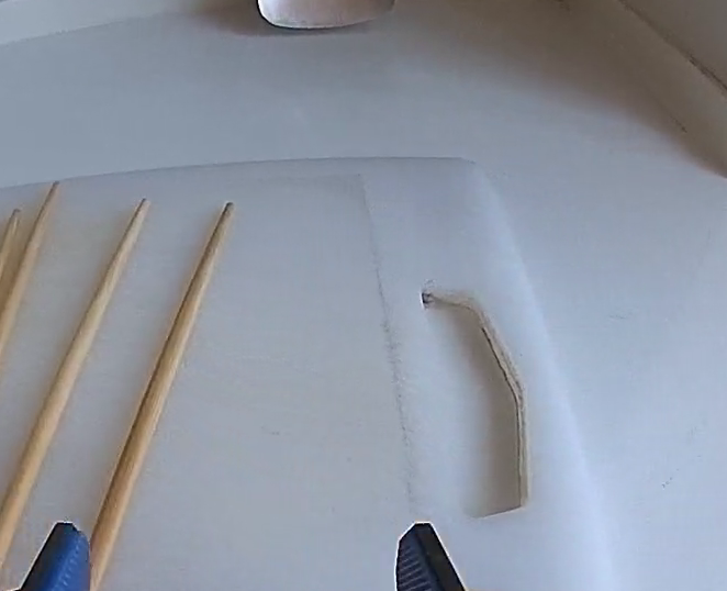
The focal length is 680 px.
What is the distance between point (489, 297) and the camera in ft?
0.852

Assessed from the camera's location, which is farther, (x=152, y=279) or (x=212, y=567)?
(x=152, y=279)

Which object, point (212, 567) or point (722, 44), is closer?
point (212, 567)

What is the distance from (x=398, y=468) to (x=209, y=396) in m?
0.067

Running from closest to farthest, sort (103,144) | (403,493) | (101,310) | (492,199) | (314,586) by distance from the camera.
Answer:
(314,586)
(403,493)
(101,310)
(492,199)
(103,144)

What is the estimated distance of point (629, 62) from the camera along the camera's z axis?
0.448 m

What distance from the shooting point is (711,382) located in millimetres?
245

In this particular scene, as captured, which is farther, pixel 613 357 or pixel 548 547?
pixel 613 357

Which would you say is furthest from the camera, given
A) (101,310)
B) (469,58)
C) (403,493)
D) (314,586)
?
(469,58)

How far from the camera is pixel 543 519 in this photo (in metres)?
0.195

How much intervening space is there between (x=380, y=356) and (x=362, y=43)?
28.3 cm

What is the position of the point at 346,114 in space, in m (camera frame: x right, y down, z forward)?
(-0.007, -0.100, 0.368)

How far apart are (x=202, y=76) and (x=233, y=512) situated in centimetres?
30.2

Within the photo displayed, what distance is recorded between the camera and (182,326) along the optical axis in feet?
0.782

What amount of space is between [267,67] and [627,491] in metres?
0.327

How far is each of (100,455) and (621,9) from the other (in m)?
0.460

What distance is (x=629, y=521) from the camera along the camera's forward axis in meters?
0.201

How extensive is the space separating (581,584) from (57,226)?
0.254 m

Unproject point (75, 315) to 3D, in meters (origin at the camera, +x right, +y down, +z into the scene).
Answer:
(-0.110, 0.006, 0.243)

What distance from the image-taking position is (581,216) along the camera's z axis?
12.35 inches

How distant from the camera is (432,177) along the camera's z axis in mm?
313

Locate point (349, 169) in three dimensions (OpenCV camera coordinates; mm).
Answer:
(-5, -59, 313)

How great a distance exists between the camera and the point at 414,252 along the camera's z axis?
10.82 inches
